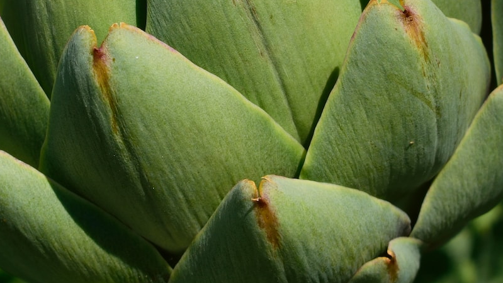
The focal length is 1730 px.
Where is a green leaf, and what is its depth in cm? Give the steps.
Position in the image: (155, 134)
Edge pixels: (54, 91), (293, 176)
Size in the image = sqrt((293 - 54)^2 + (176 - 91)^2) = 254 px
Actual size ≈ 3.7 cm
Distance from the camera = focal length * actual size / size in the image = 1730 * 3.7 / 254 = 25.2 cm
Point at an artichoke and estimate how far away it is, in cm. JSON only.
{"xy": [223, 51], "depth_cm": 25.5}
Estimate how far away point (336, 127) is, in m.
0.251
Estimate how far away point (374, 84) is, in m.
0.251
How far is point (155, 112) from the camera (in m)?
0.249
